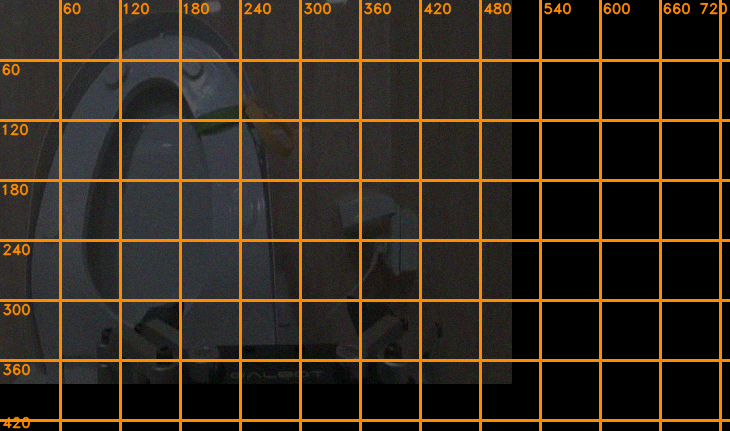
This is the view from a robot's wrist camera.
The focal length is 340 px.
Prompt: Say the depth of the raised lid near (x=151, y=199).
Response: About 58.1cm.

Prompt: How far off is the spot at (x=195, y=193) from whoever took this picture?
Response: I'd estimate 57.3cm.

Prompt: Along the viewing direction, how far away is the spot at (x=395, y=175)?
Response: About 80.9cm from the camera.

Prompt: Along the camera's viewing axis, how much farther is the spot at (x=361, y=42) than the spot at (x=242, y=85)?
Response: The spot at (x=361, y=42) is farther by 27.9cm.

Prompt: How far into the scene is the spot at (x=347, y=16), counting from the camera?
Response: Its depth is about 83.7cm.

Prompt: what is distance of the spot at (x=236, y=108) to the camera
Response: 54.2cm, roughly.

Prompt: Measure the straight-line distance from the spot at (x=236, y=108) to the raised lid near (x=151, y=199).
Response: Roughly 18.9cm.

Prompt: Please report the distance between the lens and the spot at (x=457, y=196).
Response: Somewhere near 53.5cm.

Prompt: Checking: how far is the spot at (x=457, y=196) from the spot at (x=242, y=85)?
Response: Roughly 37.1cm.

